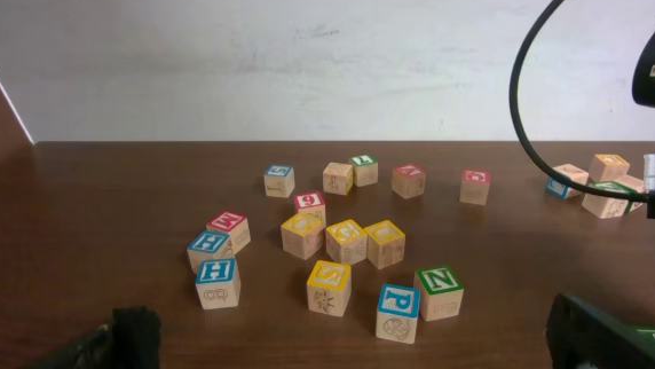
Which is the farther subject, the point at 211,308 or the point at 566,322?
the point at 211,308

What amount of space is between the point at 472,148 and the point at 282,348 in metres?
0.443

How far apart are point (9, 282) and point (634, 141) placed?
85.8cm

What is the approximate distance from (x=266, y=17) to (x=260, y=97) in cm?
12.0

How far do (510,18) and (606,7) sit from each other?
5.13 inches

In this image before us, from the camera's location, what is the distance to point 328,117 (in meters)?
0.612

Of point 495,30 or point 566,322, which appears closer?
point 566,322

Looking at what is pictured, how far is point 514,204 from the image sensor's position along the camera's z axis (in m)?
0.442

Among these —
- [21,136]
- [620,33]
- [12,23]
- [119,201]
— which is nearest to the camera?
[119,201]

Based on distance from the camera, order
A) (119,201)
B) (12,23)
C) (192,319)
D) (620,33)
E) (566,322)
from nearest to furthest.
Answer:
(566,322) < (192,319) < (119,201) < (620,33) < (12,23)

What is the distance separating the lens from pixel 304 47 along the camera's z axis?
56.0 centimetres

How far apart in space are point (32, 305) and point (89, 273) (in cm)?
4.8

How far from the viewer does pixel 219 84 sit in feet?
1.966

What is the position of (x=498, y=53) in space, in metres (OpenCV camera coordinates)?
(0.254, -0.194, 0.542)

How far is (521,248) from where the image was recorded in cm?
37.1

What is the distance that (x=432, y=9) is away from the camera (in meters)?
0.521

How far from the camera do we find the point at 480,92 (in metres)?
0.573

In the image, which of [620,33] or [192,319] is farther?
[620,33]

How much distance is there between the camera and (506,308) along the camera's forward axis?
0.998ft

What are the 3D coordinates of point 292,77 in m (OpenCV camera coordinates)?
(-0.053, -0.166, 0.584)

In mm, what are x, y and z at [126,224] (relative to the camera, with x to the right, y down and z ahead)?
(-231, 46, 436)

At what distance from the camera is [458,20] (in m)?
0.524

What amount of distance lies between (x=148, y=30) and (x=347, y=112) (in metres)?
0.325
